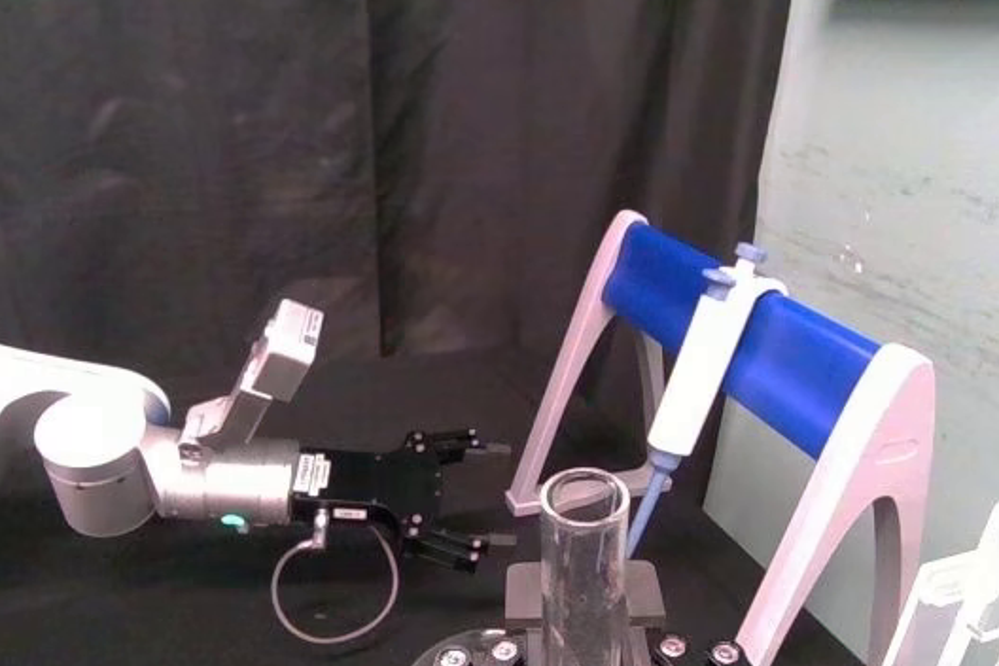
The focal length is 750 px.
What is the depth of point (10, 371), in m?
0.47
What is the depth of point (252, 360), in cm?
41.3
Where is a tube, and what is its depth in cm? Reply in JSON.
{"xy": [587, 502], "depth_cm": 13.5}
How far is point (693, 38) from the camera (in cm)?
88.5
